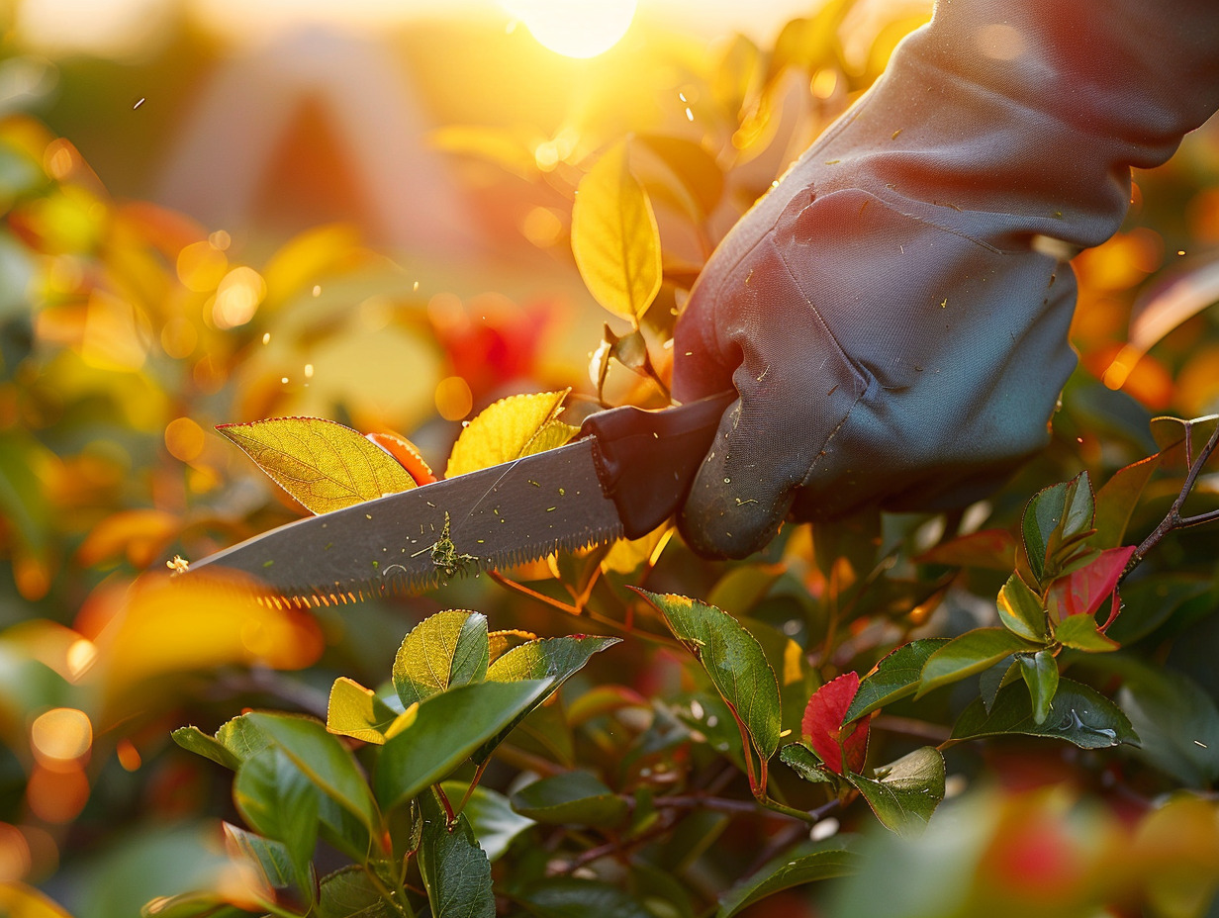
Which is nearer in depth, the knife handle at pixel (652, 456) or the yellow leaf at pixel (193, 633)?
the yellow leaf
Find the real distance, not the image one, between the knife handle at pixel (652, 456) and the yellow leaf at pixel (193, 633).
approx. 147 millimeters
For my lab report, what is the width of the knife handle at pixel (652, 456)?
approx. 38 millimeters
